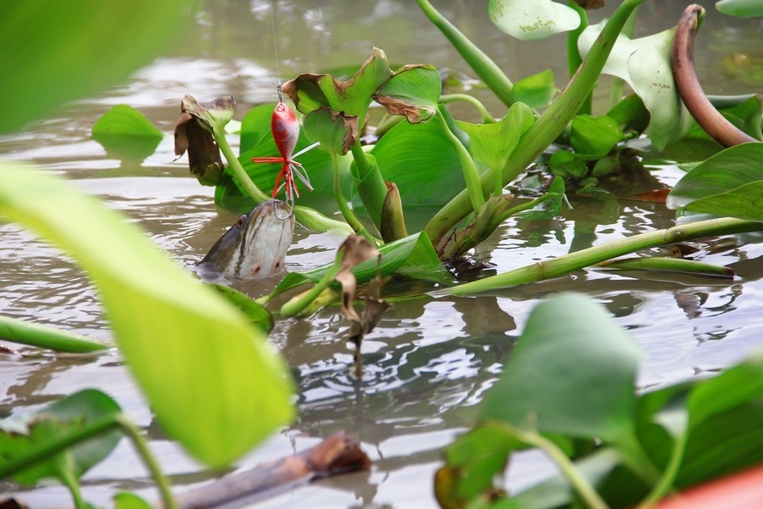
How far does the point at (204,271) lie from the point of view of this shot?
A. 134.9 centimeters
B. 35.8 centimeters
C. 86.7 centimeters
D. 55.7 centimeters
C.
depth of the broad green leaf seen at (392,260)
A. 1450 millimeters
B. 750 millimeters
B.
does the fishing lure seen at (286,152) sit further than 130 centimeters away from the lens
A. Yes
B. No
B.
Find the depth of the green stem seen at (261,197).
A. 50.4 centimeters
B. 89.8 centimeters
B.
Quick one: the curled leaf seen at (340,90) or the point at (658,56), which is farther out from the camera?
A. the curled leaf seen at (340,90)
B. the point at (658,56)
B.
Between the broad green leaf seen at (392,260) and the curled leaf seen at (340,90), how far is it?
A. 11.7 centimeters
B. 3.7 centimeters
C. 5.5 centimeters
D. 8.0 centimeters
A.
